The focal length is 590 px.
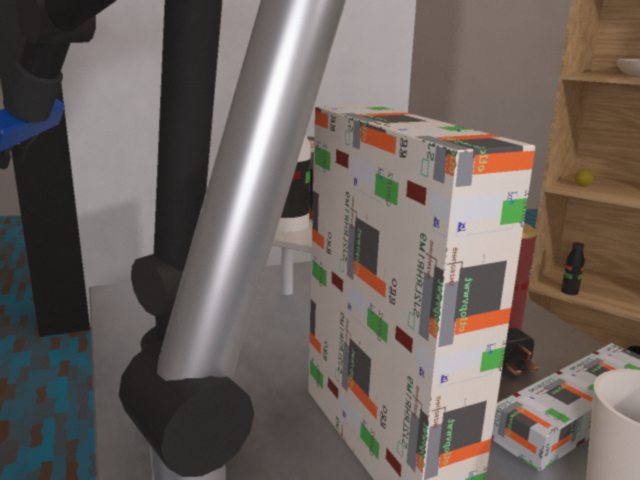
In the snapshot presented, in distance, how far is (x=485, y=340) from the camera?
15.05 inches

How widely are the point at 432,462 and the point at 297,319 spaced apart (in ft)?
1.122

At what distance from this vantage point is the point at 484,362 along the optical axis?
15.29 inches

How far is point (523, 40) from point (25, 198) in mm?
2609

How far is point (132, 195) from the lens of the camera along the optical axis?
3.100 feet

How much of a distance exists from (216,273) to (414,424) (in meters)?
0.188

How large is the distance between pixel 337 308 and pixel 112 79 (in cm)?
58.3

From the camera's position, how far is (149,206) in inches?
37.81

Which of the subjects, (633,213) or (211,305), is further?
(633,213)

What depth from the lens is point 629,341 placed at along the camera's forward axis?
1841mm

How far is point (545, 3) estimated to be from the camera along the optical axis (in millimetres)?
3153

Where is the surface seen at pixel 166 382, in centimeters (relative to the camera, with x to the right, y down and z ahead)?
(-7.9, 7.4, 30.7)

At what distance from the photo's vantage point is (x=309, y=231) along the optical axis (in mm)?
628

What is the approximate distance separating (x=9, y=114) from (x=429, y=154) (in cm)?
58.5

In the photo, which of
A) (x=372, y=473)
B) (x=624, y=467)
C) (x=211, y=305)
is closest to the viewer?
(x=211, y=305)

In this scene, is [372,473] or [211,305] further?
[372,473]

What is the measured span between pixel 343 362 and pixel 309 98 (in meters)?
0.263

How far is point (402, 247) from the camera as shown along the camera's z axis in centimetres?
38.8

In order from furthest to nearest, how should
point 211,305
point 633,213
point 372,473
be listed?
point 633,213, point 372,473, point 211,305

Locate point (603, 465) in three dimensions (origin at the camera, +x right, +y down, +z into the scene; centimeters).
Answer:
(18.7, 14.9, 39.3)

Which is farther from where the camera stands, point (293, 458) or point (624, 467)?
point (293, 458)

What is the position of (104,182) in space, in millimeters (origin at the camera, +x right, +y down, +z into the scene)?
(-335, -89, 923)

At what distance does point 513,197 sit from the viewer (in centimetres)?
35.3
